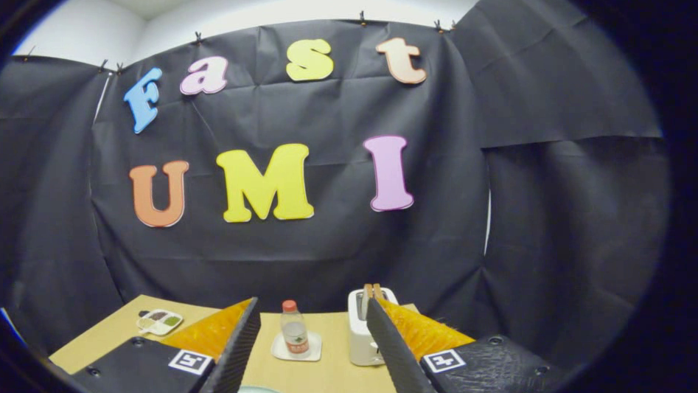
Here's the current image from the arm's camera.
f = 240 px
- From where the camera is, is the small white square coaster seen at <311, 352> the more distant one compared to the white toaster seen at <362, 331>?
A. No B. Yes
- B
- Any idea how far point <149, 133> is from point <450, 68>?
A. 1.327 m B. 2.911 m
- A
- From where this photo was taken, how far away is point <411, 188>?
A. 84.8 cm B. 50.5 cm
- A
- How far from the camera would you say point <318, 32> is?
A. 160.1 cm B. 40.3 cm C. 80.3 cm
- C
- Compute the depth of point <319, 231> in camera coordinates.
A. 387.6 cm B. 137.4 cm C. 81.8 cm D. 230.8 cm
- C
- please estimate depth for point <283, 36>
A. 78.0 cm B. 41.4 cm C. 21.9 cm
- A
